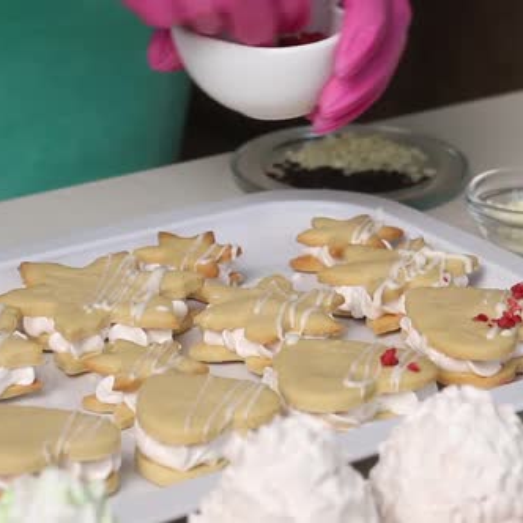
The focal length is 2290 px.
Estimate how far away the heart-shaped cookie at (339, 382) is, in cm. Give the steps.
Edges: (265, 370), (435, 387)
Physical span ≈ 8.0 cm
Span in pixels = √((435 − 265)² + (387 − 370)²) = 171 px
Distance from the camera = focal length × physical span / span in pixels = 2290 × 8.0 / 171 = 107.1 cm
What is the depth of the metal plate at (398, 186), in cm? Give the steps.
Edges: (234, 153), (469, 175)
Physical span ≈ 14.1 cm
Span in pixels = √((469 − 234)² + (175 − 153)²) = 236 px
Distance from the camera = focal length × physical span / span in pixels = 2290 × 14.1 / 236 = 136.8 cm
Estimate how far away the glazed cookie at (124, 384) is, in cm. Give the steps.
Edges: (85, 409), (179, 344)
Physical span ≈ 5.5 cm
Span in pixels = √((179 − 85)² + (409 − 344)²) = 114 px
Distance from the camera = focal length × physical span / span in pixels = 2290 × 5.5 / 114 = 110.5 cm
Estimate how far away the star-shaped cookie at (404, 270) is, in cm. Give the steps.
Edges: (367, 325), (475, 256)
Physical span ≈ 6.6 cm
Span in pixels = √((475 − 367)² + (325 − 256)²) = 128 px
Distance from the camera = focal length × physical span / span in pixels = 2290 × 6.6 / 128 = 118.1 cm
